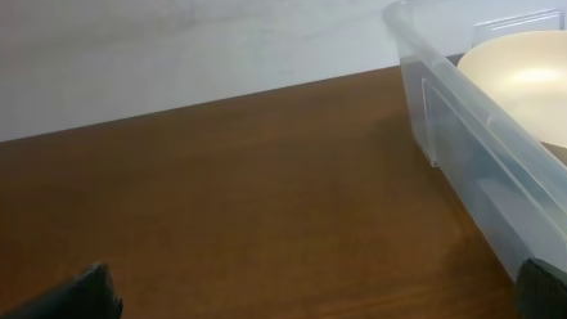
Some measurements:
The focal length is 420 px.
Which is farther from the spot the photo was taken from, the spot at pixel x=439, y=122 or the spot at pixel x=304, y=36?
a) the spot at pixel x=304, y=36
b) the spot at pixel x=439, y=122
a) the spot at pixel x=304, y=36
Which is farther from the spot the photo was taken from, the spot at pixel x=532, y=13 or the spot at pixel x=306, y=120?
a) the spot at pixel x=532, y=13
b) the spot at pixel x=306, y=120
b) the spot at pixel x=306, y=120
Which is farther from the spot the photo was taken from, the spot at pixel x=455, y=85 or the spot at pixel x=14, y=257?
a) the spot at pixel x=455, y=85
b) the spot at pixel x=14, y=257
b) the spot at pixel x=14, y=257
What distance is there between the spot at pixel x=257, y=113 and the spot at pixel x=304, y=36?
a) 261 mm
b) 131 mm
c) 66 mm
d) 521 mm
b) 131 mm
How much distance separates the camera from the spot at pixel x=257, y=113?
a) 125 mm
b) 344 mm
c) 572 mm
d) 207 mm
c) 572 mm
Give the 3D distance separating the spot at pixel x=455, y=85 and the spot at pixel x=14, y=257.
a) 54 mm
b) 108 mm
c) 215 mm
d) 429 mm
d) 429 mm
